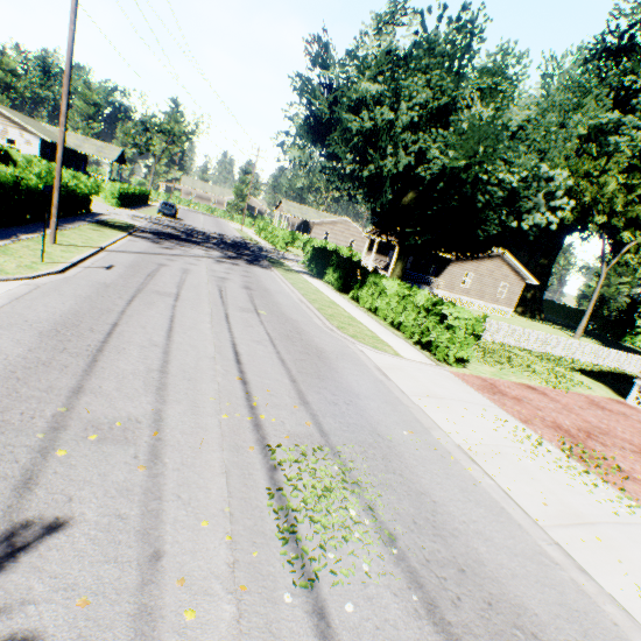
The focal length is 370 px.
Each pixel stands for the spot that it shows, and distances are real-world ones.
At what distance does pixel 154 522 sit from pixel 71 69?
50.7 ft

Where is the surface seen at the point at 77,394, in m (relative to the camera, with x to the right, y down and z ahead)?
(-3.68, 1.13, 5.65)

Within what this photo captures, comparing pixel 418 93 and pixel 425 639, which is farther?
pixel 418 93

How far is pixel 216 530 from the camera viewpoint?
3.96 metres

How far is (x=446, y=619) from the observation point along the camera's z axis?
12.0 ft

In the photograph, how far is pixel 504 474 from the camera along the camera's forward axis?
22.3 ft

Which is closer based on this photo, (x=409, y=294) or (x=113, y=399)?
(x=113, y=399)

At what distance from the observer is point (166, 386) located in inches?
260

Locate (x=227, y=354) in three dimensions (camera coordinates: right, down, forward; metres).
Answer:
(-2.18, 0.83, 8.79)

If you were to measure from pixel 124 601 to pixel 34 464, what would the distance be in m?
2.07

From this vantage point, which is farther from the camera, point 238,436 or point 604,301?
point 604,301

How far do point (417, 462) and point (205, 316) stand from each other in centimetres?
747

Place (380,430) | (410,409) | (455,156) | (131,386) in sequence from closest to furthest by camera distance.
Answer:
1. (131,386)
2. (380,430)
3. (410,409)
4. (455,156)

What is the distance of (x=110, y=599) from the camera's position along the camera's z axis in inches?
119

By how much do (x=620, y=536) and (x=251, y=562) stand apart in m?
6.02

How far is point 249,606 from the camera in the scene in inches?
129

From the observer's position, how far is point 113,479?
425 cm

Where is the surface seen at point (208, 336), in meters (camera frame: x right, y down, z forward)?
(-2.89, 0.42, 9.64)

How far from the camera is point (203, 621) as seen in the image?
120 inches

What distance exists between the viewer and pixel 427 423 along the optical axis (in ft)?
26.6

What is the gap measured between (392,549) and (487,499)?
243cm

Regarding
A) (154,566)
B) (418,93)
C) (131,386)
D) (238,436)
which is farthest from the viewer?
(418,93)

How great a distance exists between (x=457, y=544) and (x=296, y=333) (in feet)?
26.8
